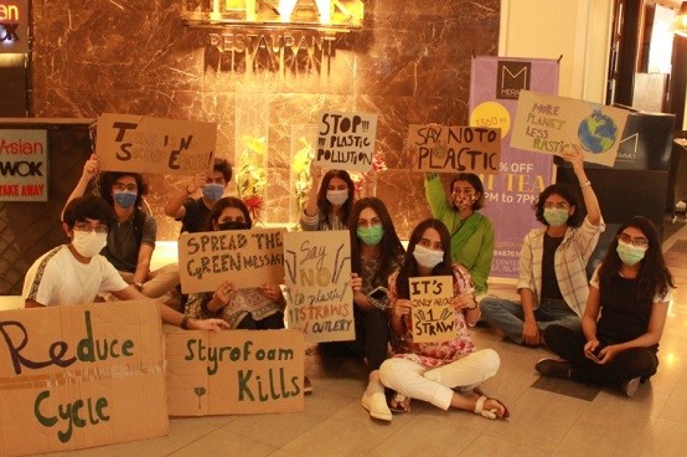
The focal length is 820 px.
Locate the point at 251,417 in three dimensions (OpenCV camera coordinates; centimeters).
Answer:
(-43, 87, 377)

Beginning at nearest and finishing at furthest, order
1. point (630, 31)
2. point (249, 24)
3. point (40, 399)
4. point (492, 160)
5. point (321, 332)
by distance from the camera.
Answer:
point (40, 399) < point (321, 332) < point (492, 160) < point (249, 24) < point (630, 31)

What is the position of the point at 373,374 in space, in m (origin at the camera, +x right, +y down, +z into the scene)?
(0.15, 0.71, 3.97)

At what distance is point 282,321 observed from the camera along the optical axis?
13.8ft

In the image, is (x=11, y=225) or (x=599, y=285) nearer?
(x=599, y=285)

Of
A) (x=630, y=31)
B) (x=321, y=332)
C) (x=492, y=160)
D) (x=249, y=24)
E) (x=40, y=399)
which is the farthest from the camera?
(x=630, y=31)

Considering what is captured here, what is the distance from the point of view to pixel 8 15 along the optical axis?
6813 millimetres

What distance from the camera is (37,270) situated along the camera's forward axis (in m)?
3.49

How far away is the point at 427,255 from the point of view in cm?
390

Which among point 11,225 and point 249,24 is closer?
point 11,225

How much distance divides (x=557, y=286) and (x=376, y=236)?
1338mm

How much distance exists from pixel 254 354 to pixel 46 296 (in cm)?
95

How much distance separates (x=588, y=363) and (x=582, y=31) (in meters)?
3.93

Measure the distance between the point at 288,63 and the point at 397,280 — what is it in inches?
148

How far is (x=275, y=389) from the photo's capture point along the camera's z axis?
381cm

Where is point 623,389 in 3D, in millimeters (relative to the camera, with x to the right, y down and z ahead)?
(1430, 821, 4213)

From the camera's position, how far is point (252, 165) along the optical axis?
698cm

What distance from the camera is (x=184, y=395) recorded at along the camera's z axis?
370 cm

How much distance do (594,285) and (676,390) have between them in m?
0.69

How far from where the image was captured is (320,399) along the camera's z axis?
13.1 ft

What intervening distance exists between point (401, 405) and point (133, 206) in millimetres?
2075

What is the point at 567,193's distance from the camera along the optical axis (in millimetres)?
4696

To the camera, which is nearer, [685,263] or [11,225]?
[11,225]
